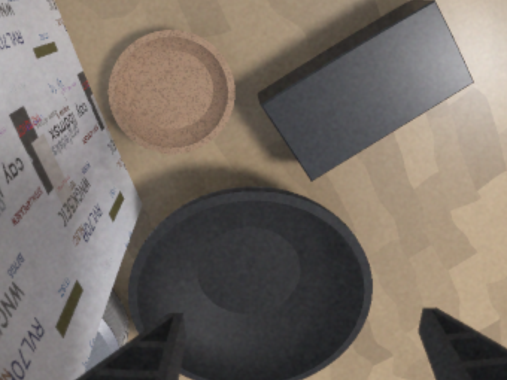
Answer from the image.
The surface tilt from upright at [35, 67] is 0°.
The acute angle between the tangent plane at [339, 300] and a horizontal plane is 45°.
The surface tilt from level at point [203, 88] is 0°.
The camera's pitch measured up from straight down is 23°.
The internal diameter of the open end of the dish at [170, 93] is 50 mm.
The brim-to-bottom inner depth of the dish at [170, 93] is 8 mm.
